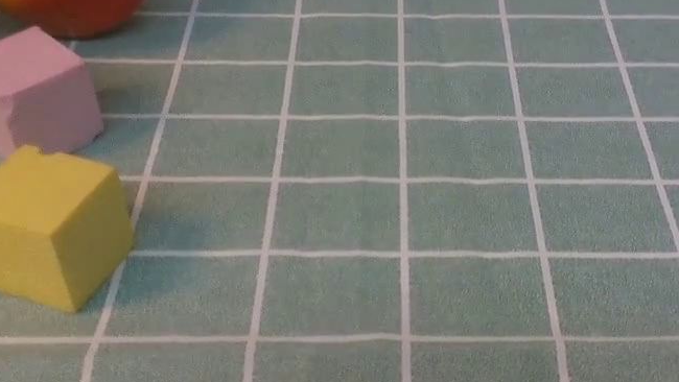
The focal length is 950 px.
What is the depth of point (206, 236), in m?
0.34
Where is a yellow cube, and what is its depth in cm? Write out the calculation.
Location: (46, 225)
Opposite edges: (25, 298), (66, 153)
Span in pixels = √((66 − 25)² + (298 − 153)²) = 151 px
Actual span ≈ 4.9 cm
Distance from the camera = focal length × actual span ÷ span in pixels = 950 × 4.9 ÷ 151 = 30.8 cm
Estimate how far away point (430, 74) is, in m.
0.41
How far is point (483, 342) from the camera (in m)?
0.30
